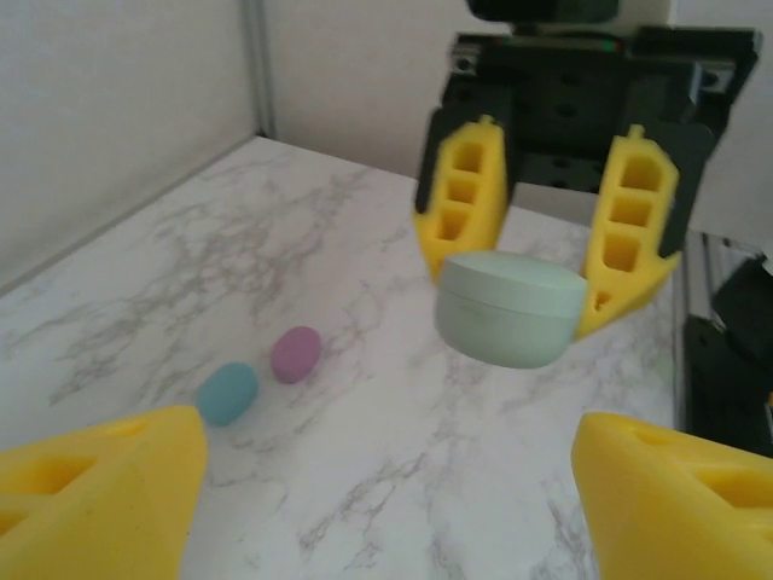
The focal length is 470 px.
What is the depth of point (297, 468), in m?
0.396
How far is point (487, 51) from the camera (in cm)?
16.2
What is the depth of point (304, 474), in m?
0.392
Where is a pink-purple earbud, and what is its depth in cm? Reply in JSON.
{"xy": [295, 353], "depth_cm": 45.5}
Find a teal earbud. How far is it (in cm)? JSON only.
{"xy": [227, 392], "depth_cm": 41.8}
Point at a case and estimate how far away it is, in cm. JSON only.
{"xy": [507, 308], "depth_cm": 11.5}
